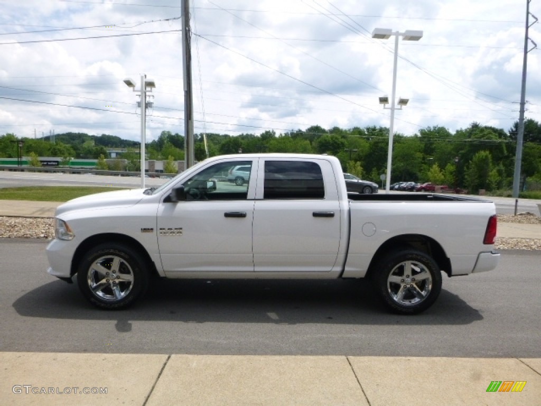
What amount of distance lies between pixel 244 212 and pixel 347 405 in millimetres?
2612

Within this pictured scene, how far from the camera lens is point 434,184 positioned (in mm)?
71625

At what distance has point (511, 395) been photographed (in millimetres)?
3730

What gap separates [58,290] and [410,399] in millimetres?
4839

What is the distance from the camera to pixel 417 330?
525 cm

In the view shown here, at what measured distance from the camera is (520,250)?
35.9 feet

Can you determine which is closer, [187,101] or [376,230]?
[376,230]

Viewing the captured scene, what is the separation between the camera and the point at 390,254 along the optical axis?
5.73m

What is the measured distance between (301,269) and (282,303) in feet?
2.23

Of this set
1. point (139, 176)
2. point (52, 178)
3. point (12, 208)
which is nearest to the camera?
point (12, 208)

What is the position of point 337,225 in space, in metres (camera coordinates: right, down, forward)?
(0.78, 0.26, 5.60)

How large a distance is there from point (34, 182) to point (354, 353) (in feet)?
114

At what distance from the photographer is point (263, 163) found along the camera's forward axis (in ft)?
19.0

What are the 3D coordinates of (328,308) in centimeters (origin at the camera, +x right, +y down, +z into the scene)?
(72, 131, 596)

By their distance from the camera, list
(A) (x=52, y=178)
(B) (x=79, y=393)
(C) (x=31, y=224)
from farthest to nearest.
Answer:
(A) (x=52, y=178)
(C) (x=31, y=224)
(B) (x=79, y=393)

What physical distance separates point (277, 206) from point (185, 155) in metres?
12.6

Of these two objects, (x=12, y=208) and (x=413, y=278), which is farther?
(x=12, y=208)

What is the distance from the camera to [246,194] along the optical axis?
5672 mm

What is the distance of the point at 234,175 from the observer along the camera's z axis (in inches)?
227

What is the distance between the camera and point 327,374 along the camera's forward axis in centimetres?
398

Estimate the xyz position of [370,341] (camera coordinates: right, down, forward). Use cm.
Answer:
(101, 140, 486)

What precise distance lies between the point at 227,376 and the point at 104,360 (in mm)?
1122

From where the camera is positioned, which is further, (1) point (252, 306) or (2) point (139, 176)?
(2) point (139, 176)
